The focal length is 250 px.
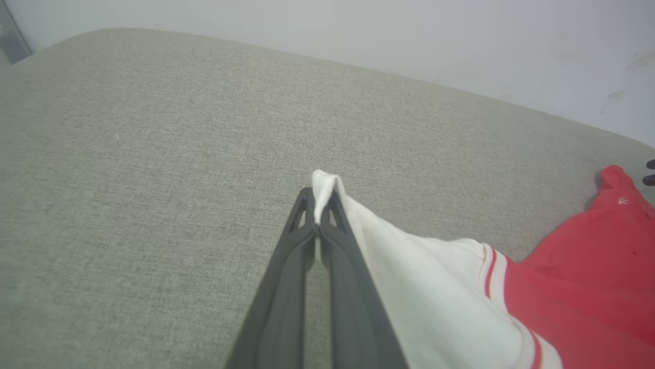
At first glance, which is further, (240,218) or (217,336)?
(240,218)

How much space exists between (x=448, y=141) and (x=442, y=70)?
400 mm

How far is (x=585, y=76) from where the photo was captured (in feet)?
1.838

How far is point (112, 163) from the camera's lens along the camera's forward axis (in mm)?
173

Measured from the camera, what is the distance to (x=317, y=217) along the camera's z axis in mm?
83

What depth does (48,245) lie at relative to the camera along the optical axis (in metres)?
0.133

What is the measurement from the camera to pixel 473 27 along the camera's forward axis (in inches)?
19.87

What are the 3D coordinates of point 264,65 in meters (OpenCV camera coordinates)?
(-0.075, -0.139, 0.313)

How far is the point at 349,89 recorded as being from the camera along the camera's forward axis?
0.998 feet

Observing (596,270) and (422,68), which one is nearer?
(596,270)

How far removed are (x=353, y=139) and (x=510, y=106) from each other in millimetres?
313

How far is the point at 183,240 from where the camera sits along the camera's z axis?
148 millimetres

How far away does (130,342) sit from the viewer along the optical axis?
11.6cm

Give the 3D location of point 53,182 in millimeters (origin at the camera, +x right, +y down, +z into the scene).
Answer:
(-179, 4, 157)

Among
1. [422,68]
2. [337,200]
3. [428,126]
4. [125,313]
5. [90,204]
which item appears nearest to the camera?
[337,200]

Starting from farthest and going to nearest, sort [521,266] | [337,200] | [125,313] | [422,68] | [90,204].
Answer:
1. [422,68]
2. [521,266]
3. [90,204]
4. [125,313]
5. [337,200]

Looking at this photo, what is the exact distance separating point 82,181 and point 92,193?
0.015m

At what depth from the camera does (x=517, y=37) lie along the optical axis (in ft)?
1.682

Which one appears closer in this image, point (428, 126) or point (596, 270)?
point (596, 270)

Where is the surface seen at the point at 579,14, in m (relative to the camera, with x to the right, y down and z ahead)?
(0.525, -0.334, 0.469)

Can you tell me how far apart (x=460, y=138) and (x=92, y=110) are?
0.357 meters

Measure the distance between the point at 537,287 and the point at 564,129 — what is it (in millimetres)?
331

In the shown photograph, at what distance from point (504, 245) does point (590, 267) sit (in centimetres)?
7.5
